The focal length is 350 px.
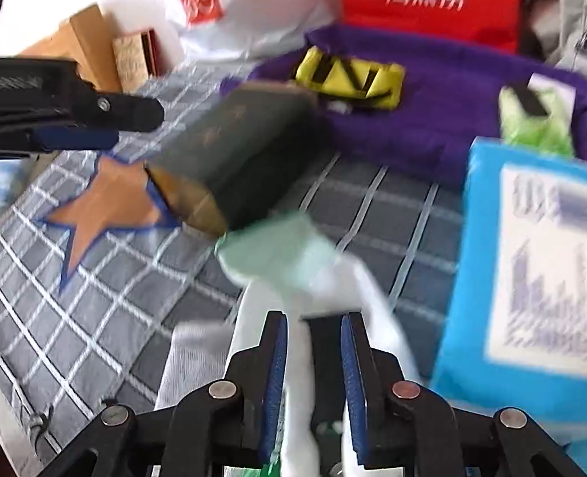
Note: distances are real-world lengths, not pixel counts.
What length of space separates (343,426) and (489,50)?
39.3 centimetres

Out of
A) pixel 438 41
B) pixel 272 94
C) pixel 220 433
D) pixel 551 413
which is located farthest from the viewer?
pixel 438 41

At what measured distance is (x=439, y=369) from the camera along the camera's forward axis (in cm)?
11.9

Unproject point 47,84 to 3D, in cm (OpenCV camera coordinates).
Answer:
(-8.7, -5.3, 9.3)

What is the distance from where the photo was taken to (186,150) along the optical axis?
0.23 meters

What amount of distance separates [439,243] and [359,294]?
0.07 meters

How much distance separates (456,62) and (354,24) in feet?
0.48

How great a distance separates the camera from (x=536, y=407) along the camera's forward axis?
97 mm

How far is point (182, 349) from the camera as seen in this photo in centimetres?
20.1

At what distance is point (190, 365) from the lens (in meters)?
0.20

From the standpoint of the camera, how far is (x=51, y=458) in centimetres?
15.8

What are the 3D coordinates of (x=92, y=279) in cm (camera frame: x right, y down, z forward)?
(-16.2, 3.4, 25.0)

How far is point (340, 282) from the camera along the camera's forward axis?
191mm

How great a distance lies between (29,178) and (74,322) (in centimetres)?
88.1

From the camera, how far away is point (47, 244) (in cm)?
29.5

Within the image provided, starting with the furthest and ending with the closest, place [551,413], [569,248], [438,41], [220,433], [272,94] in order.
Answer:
[438,41] > [272,94] > [569,248] > [551,413] > [220,433]

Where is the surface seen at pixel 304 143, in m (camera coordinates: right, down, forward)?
(0.008, -0.072, 0.261)

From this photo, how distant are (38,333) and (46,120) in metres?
0.21

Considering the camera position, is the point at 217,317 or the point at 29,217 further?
the point at 29,217

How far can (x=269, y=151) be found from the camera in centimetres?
23.2

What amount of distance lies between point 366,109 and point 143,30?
0.73 m

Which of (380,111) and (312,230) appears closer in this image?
(312,230)
